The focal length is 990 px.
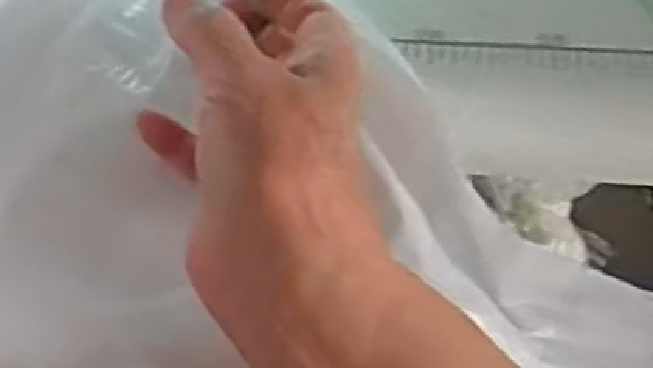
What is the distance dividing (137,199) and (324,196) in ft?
0.334

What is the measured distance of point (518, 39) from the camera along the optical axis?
424 millimetres

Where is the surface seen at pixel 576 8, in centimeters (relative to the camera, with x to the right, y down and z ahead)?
(10.3, -7.4, 43.1)

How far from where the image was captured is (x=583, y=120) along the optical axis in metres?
0.410

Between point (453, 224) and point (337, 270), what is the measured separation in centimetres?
12.4

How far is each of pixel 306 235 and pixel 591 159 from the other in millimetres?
182

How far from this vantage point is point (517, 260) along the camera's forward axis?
0.376 m

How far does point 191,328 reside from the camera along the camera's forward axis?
0.354 meters

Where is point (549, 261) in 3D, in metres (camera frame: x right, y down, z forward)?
(0.079, 0.028, 0.370)

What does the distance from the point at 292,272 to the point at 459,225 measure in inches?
5.06

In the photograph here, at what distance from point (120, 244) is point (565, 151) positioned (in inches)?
7.12

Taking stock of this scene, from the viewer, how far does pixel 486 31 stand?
0.426 m

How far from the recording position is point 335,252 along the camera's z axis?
0.271 meters

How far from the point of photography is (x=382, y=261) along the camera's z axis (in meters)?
0.275

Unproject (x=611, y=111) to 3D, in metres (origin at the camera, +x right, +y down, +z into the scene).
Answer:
(0.112, -0.029, 0.413)

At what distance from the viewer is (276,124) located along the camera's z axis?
0.276 metres

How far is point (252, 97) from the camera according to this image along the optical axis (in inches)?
11.13

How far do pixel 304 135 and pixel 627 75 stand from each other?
19.0cm
